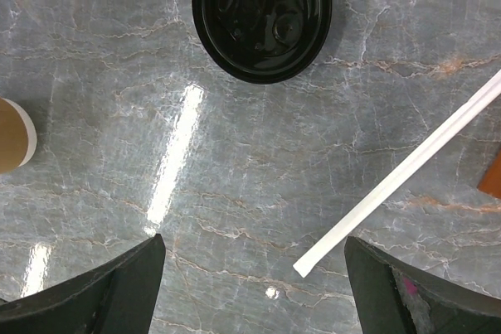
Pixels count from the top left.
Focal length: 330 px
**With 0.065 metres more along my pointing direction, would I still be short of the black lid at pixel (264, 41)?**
yes

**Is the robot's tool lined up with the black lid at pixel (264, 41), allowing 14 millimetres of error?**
no

